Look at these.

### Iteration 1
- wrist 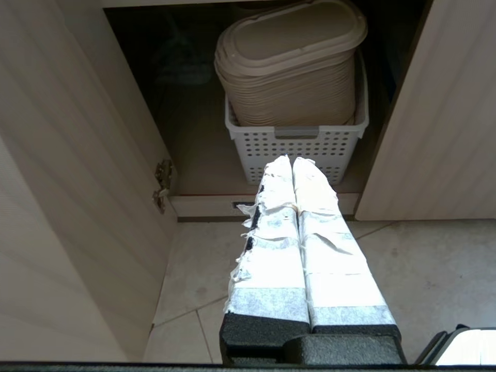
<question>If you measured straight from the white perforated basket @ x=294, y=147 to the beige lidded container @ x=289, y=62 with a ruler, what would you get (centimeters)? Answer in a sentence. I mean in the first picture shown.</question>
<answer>A straight line from the white perforated basket @ x=294, y=147 to the beige lidded container @ x=289, y=62 would be 17.0 cm long.</answer>

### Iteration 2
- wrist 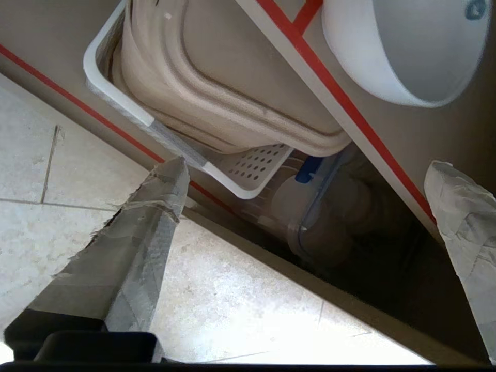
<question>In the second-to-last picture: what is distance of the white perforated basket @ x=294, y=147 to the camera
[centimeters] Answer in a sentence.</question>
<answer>From where the picture was taken, the white perforated basket @ x=294, y=147 is about 63.5 cm away.</answer>

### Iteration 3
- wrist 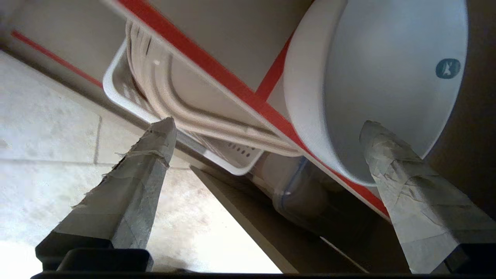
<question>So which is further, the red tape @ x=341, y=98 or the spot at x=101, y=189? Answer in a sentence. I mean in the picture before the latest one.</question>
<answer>Of the red tape @ x=341, y=98 and the spot at x=101, y=189, the more remote from the camera is the spot at x=101, y=189.</answer>
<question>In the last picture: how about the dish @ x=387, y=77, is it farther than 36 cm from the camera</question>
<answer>no</answer>

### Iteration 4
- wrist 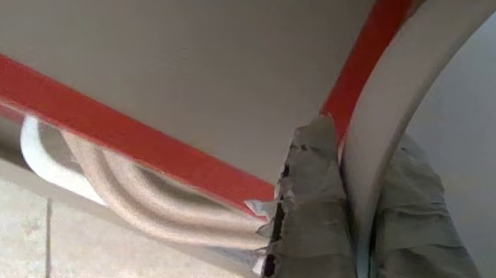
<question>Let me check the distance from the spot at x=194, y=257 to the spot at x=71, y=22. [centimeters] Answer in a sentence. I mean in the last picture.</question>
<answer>The distance separating the spot at x=194, y=257 and the spot at x=71, y=22 is roughly 52.8 cm.</answer>
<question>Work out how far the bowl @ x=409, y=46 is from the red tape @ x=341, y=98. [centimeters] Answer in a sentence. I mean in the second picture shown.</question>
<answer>The Euclidean distance from the bowl @ x=409, y=46 to the red tape @ x=341, y=98 measures 5.2 cm.</answer>

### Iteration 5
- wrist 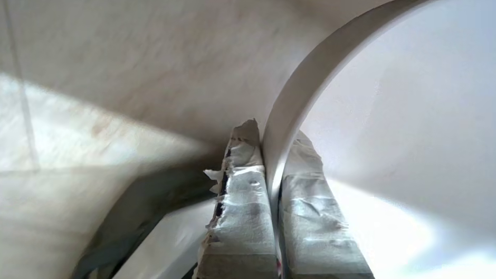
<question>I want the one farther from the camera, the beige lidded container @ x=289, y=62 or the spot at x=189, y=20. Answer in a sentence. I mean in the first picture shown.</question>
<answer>Between the spot at x=189, y=20 and the beige lidded container @ x=289, y=62, the one that lies farther from the camera is the spot at x=189, y=20.</answer>
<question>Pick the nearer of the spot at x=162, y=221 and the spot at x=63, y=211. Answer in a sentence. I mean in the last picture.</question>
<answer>Measured from the camera, the closer of the spot at x=162, y=221 and the spot at x=63, y=211 is the spot at x=162, y=221.</answer>

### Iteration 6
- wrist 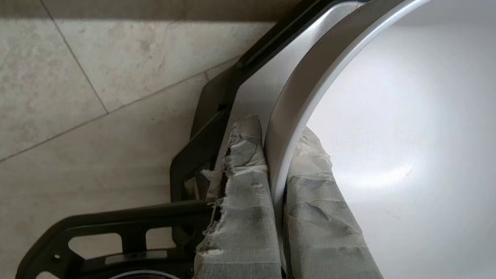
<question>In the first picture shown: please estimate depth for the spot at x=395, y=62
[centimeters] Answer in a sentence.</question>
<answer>In camera coordinates, the spot at x=395, y=62 has a depth of 63.5 cm.</answer>
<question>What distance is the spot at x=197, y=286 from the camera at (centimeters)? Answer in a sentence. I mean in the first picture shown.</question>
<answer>The scene depth at the spot at x=197, y=286 is 72.6 cm.</answer>
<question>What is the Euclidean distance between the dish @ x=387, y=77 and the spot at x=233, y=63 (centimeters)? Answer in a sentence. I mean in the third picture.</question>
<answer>The 3D distance between the dish @ x=387, y=77 and the spot at x=233, y=63 comes to 10.3 cm.</answer>
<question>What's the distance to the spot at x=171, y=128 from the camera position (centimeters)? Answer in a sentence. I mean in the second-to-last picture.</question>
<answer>The distance from the camera to the spot at x=171, y=128 is 66.8 cm.</answer>
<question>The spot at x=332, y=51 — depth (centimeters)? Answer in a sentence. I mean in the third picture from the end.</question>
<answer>Looking through the camera, the spot at x=332, y=51 is about 14.6 cm away.</answer>
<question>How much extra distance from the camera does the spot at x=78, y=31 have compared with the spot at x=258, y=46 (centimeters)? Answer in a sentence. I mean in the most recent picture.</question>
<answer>Relative to the camera, the spot at x=78, y=31 is deeper than the spot at x=258, y=46 by 12.7 cm.</answer>
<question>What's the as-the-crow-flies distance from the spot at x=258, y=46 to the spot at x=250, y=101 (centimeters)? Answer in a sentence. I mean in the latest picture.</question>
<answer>Between the spot at x=258, y=46 and the spot at x=250, y=101, the distance is 6.8 cm.</answer>
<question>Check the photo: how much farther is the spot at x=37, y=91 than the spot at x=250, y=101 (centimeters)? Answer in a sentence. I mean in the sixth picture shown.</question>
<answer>The depth of the spot at x=37, y=91 minus the depth of the spot at x=250, y=101 comes out to 15.6 cm.</answer>
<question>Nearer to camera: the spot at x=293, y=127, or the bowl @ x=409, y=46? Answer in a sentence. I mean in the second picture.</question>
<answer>Weighing the spot at x=293, y=127 against the bowl @ x=409, y=46 for camera distance, the nearer is the bowl @ x=409, y=46.</answer>
